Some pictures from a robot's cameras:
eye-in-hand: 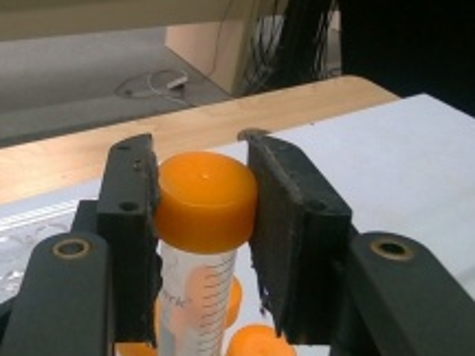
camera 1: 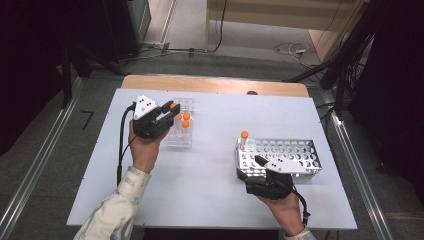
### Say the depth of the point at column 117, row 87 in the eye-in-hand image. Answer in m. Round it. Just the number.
1.92

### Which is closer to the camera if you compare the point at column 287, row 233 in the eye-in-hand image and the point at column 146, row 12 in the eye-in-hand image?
point at column 287, row 233 in the eye-in-hand image

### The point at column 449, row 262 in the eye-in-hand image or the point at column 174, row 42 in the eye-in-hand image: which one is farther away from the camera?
point at column 174, row 42 in the eye-in-hand image

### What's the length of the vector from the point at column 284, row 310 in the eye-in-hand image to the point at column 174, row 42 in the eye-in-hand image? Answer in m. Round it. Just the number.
2.27

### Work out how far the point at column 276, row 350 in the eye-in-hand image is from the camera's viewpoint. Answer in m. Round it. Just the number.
0.15

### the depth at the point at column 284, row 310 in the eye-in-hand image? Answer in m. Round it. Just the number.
0.09

